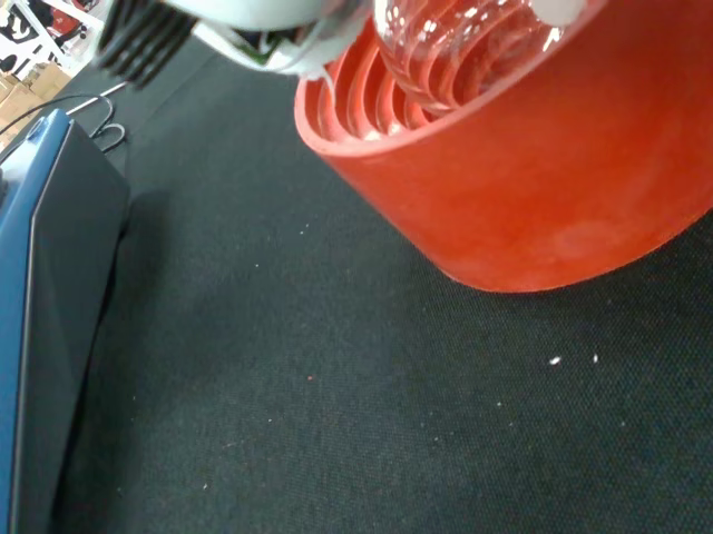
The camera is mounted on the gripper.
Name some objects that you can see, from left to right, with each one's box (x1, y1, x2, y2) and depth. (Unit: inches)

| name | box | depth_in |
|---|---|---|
| blue and black device | [0, 111, 129, 534] | 11.9 |
| cardboard box | [0, 75, 20, 102] | 166.7 |
| cardboard box | [29, 63, 70, 100] | 176.3 |

